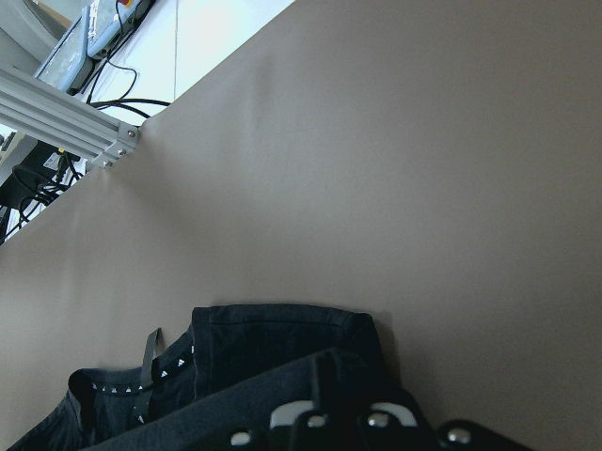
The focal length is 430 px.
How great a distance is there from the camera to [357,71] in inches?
13.81

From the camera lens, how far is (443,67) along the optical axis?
29.9 centimetres

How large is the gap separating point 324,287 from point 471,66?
0.586 feet

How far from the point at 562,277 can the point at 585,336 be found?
3.0cm

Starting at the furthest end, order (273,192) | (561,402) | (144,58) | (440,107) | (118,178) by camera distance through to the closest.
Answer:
(144,58), (118,178), (273,192), (440,107), (561,402)

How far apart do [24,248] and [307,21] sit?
0.57 meters

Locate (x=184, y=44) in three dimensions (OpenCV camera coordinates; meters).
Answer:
(-0.191, -0.293, 0.710)

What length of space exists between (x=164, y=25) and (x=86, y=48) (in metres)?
0.23

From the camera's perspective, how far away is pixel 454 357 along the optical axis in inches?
9.39

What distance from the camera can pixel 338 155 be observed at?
33.7 centimetres

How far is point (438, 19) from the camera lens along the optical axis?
0.31 m

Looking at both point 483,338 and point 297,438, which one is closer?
point 297,438

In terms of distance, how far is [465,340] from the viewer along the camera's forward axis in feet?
0.78

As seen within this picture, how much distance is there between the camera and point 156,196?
48.9 centimetres

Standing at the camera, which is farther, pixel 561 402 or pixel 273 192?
pixel 273 192

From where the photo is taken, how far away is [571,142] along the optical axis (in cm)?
23.5

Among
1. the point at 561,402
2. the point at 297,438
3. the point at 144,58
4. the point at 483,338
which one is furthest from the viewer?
the point at 144,58

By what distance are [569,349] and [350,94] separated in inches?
9.21

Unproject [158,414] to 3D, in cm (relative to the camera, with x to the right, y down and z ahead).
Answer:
(-12.2, 16.2, 36.8)

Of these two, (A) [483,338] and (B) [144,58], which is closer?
(A) [483,338]

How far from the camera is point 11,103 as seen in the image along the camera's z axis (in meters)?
0.43

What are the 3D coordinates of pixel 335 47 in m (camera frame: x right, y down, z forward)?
(0.029, -0.154, 0.379)

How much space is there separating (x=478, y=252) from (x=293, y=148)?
0.18 m
